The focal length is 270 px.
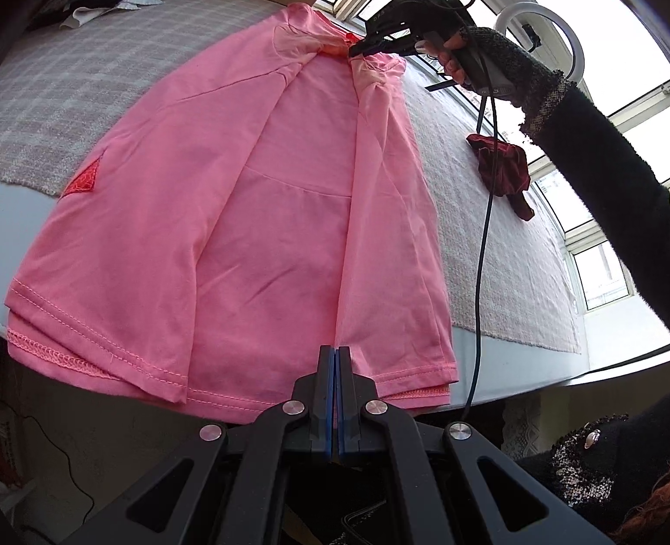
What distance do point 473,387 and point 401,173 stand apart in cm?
19.7

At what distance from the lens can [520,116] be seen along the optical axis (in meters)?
0.669

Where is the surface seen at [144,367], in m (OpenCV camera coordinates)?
(-0.079, 0.038, 0.084)

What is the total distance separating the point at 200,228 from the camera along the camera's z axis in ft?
0.374

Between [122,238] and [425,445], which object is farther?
[122,238]

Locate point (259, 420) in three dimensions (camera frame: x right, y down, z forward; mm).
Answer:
(-22, 43, 67)

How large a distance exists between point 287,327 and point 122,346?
0.080 m

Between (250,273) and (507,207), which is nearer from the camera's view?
(250,273)

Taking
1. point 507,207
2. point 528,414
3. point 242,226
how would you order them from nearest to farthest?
1. point 242,226
2. point 507,207
3. point 528,414

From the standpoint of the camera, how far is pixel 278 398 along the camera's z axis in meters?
0.114

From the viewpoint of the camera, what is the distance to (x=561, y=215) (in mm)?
1043

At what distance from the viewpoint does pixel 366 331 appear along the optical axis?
0.147m

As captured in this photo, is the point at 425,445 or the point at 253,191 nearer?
the point at 425,445

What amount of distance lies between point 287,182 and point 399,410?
137mm

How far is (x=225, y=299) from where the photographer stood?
4.61 inches

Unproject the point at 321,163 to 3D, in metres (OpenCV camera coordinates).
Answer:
(-0.010, -0.077, 0.177)

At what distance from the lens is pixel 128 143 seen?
10.3 centimetres

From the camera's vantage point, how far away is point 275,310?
0.415 feet

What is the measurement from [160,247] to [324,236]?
3.59 inches

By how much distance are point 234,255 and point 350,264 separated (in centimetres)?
6.7

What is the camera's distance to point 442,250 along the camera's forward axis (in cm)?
22.8

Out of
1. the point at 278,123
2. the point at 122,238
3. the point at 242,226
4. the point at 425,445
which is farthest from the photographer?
the point at 278,123

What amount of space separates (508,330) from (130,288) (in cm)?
35.2
